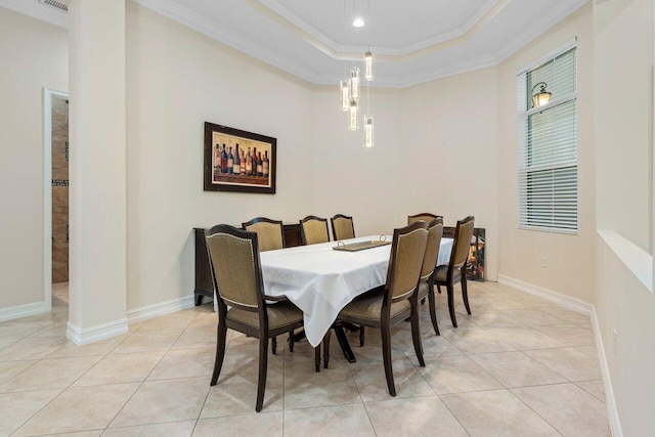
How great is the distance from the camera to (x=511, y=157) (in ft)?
14.0

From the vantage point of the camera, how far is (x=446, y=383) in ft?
6.57

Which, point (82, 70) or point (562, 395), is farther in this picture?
point (82, 70)

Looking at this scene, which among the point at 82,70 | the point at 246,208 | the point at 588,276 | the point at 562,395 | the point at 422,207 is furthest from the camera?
the point at 422,207

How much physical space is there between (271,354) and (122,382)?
3.05 feet

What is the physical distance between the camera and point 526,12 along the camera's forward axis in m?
3.56

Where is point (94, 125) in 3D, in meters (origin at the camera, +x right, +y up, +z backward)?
(-1.81, 0.73, -2.59)

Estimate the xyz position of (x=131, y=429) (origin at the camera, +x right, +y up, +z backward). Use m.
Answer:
(-0.94, -1.01, -1.59)

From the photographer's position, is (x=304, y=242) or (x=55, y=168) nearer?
(x=304, y=242)

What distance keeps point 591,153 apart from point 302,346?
3249 mm

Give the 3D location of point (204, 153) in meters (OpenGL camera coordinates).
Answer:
(-1.34, 0.71, -3.61)

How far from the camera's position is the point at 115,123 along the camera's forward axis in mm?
2721

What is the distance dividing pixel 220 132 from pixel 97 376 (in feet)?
8.44

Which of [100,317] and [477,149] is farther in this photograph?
[477,149]

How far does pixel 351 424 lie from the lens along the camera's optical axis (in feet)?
5.33

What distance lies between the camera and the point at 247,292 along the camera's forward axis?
5.87 feet

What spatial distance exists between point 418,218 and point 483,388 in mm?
2592

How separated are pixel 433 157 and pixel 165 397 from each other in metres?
4.50

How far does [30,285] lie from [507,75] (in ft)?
19.5

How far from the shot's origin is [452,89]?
4.88 meters

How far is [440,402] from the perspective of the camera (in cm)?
180

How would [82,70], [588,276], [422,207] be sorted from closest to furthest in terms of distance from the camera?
1. [82,70]
2. [588,276]
3. [422,207]

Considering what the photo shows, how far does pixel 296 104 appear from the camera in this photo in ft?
15.9
